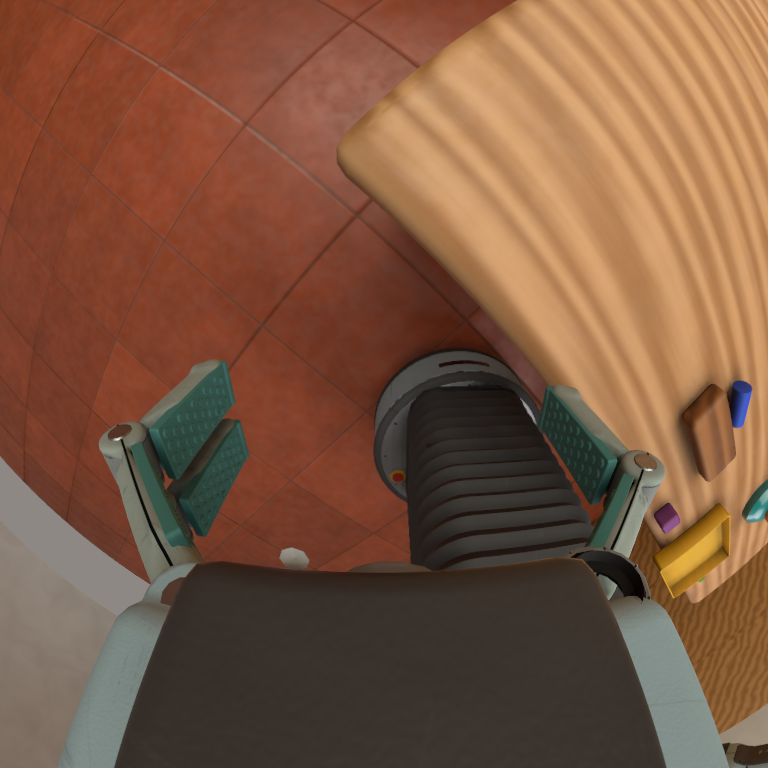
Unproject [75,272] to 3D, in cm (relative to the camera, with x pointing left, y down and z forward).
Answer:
(118.5, -42.8, 94.8)

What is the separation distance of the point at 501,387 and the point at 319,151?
32.01 inches

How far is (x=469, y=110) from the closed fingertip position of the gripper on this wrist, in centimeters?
21.0

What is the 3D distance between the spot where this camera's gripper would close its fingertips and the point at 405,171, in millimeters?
170

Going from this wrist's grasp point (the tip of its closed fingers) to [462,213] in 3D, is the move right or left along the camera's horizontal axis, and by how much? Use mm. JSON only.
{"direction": "right", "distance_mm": 52}

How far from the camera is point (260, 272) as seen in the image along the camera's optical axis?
98.7cm

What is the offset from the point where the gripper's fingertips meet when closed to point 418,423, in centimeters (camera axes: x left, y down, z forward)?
(-7.6, 8.1, 66.9)

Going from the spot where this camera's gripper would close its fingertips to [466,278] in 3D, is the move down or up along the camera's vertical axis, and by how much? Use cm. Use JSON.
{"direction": "up", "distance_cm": 8.7}

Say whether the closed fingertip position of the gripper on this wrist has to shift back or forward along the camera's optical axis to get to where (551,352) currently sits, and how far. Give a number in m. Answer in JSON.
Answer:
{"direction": "forward", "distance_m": 0.134}

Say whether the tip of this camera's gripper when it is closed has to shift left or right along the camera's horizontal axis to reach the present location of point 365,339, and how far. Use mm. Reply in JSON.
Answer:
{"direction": "left", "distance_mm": 59}

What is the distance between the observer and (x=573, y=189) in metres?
0.207

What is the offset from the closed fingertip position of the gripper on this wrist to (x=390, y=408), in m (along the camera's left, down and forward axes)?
(-0.015, 0.054, 0.791)

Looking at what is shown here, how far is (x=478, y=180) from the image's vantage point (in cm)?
20.9

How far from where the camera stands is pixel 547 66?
0.535ft

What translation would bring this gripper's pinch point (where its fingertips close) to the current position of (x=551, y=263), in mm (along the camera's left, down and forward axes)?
(-122, -99, 101)

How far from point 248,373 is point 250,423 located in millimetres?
204

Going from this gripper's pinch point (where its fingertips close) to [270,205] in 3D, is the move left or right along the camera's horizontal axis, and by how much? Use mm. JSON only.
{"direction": "left", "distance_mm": 329}

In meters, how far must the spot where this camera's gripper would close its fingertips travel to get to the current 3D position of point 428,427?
0.636

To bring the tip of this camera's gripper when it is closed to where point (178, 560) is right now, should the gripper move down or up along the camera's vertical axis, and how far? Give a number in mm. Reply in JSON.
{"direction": "down", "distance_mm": 22}

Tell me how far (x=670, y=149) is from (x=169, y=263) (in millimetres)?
1237
